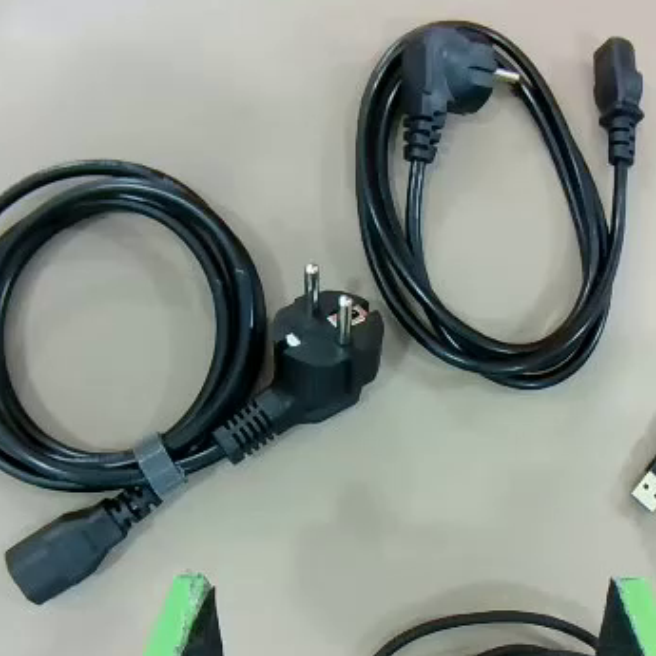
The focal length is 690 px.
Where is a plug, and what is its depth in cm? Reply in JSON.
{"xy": [329, 333], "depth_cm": 21.9}
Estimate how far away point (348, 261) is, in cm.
26.2
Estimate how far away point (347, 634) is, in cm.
24.6
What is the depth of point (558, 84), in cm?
28.9
